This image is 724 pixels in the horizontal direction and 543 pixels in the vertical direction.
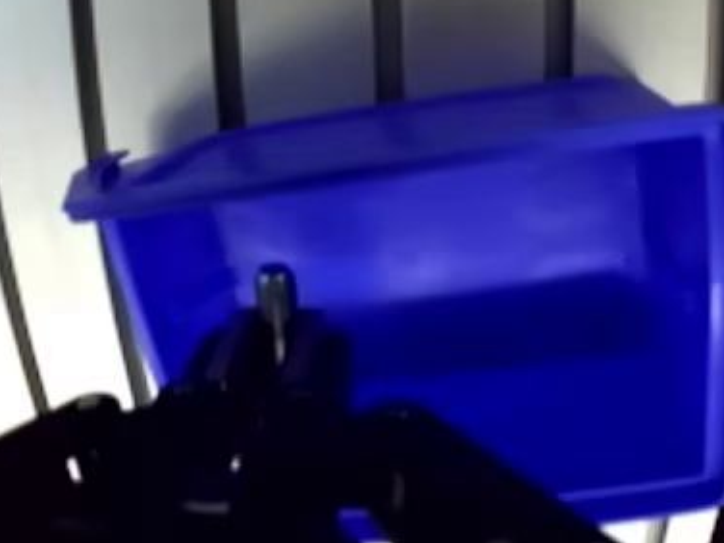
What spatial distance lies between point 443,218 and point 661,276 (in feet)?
0.23

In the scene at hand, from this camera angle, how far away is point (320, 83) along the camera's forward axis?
21.8 centimetres

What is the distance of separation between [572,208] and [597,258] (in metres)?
0.02

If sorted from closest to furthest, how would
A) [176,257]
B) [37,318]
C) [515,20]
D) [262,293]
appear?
[262,293] → [515,20] → [176,257] → [37,318]

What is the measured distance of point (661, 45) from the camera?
0.20 meters

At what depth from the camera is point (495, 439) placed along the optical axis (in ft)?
0.68

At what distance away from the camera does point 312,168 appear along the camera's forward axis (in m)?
0.16

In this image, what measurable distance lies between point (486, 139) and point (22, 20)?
0.553 feet

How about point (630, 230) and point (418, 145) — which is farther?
point (630, 230)

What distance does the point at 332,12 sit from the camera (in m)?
0.21

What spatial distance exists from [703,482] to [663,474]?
11 mm

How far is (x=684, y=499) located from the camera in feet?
0.56

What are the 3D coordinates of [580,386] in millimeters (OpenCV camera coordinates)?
(68, 36, 222)

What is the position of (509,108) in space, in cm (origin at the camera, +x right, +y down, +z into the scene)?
(3.6, -4.0, 17.6)

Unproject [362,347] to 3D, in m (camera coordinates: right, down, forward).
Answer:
(0.000, 0.025, 0.245)

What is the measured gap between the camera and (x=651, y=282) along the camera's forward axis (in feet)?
0.72

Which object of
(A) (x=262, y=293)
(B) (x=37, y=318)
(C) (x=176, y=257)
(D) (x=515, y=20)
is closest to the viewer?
(A) (x=262, y=293)

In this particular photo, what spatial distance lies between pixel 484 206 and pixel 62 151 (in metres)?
0.14

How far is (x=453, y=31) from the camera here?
20.7 cm

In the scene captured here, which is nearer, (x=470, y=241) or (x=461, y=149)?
(x=461, y=149)

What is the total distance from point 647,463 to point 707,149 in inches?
3.42

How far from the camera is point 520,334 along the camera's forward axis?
0.773ft

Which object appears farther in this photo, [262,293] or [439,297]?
[439,297]
